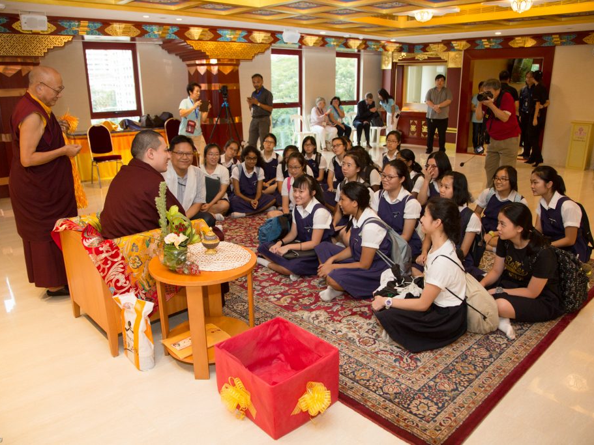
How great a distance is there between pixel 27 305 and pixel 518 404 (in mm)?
3400

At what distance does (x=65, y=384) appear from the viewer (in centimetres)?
266

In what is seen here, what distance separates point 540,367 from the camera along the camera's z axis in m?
2.78

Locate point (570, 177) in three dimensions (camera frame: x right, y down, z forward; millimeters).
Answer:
(4679, -771, 8248)

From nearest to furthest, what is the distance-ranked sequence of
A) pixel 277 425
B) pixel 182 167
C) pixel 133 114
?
pixel 277 425 < pixel 182 167 < pixel 133 114

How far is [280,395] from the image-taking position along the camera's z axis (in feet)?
7.03

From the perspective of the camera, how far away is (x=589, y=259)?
4348 mm

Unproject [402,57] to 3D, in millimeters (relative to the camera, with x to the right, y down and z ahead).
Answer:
(2698, -4232, 12275)

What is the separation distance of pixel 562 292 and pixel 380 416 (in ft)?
5.58

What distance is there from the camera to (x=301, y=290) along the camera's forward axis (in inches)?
150

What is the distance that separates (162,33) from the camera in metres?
7.99

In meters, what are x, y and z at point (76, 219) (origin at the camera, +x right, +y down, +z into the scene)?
(-1.48, -0.02, 3.20)

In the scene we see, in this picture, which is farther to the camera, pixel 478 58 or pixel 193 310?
pixel 478 58

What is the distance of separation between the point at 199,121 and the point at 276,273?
441cm

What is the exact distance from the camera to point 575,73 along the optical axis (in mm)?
9197

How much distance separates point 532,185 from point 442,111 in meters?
6.79

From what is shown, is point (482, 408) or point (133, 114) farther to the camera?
point (133, 114)

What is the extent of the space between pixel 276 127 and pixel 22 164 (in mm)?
8622

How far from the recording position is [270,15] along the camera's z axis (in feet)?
25.1

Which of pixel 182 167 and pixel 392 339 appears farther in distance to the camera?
pixel 182 167

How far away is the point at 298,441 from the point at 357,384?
54 cm

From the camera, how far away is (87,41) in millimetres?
8306

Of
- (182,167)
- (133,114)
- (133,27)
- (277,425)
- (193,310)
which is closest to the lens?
(277,425)
